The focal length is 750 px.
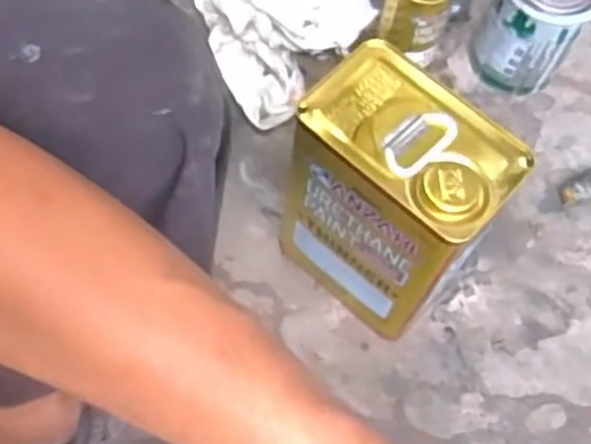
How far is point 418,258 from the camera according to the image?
23.36 inches

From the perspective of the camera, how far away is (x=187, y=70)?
0.333m

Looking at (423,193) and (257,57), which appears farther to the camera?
(257,57)

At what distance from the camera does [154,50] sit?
1.072ft

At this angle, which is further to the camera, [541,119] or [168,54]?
[541,119]

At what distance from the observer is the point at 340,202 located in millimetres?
615

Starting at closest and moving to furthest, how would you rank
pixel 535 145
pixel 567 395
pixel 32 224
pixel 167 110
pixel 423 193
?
pixel 32 224, pixel 167 110, pixel 423 193, pixel 567 395, pixel 535 145

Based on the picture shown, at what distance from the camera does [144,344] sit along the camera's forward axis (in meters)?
0.255

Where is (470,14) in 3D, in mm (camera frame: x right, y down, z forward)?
(213, -254, 940)

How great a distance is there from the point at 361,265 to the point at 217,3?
0.409 meters

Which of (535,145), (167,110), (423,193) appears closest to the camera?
(167,110)

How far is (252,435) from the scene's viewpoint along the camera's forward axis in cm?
25.9

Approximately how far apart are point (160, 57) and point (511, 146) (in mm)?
337

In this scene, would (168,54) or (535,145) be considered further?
(535,145)

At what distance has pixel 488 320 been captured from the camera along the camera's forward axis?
0.776 meters

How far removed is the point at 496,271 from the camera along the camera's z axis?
80.0cm

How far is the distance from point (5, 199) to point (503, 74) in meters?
0.731

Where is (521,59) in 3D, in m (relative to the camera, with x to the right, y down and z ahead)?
(0.249, -0.179, 0.849)

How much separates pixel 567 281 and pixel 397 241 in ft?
0.982

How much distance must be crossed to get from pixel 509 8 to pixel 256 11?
0.276m

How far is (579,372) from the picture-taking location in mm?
759

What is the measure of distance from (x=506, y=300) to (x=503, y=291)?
0.010m

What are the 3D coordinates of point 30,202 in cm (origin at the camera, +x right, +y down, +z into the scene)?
(-9.1, -0.7, 25.1)
